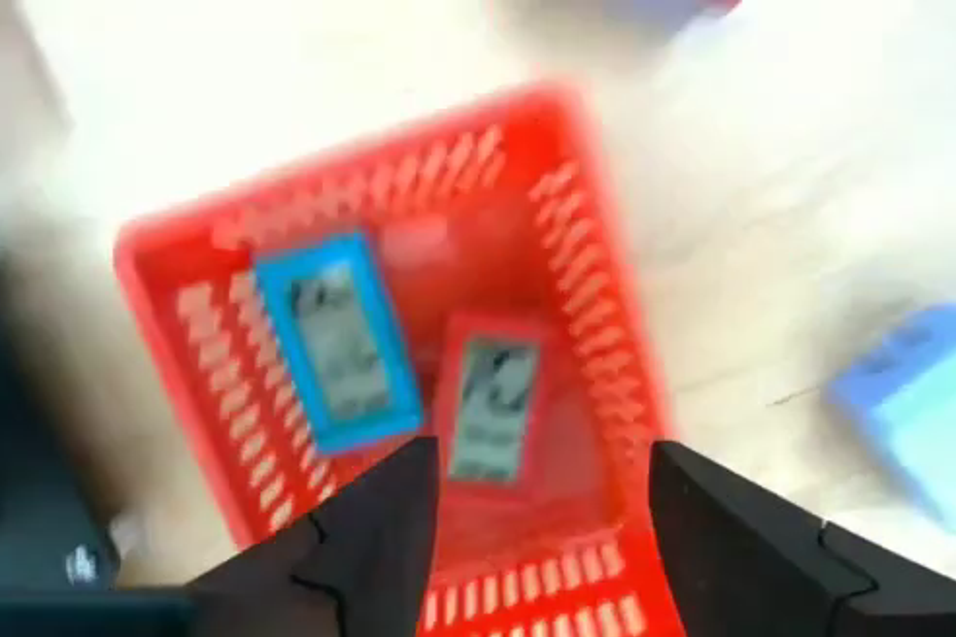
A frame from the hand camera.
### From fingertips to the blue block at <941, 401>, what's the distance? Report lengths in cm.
14.5

